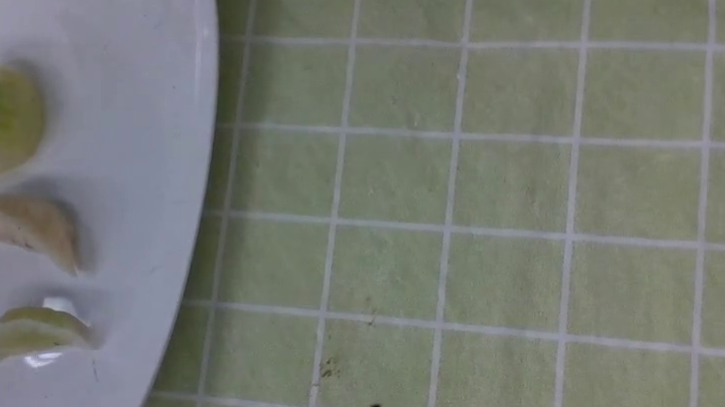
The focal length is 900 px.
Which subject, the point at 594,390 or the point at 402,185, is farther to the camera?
the point at 402,185

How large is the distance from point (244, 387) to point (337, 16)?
6.46 inches

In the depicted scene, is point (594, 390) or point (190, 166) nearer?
point (594, 390)

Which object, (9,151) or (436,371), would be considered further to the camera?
(9,151)

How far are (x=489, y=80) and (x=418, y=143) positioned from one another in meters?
0.039

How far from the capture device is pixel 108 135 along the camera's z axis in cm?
39.7

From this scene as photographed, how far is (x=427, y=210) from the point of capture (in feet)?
1.214

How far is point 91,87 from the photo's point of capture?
1.326 feet

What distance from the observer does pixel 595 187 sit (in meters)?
0.360

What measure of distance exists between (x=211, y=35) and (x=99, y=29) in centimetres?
6.4

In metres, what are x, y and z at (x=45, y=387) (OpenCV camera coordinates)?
(-0.133, 0.077, 0.373)

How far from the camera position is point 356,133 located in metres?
0.383

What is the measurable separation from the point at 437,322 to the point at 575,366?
0.055 meters

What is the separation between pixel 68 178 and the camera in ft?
1.296

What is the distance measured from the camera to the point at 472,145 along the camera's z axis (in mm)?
373

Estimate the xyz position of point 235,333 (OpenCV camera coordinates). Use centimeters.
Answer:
(-5.3, 5.4, 37.2)

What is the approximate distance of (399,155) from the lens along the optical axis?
37.8 centimetres

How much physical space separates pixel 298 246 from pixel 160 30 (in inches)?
4.56

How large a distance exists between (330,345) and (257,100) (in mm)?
112

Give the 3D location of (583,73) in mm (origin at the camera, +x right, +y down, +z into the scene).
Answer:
(89, -52, 372)

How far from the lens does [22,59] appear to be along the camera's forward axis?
41.3cm
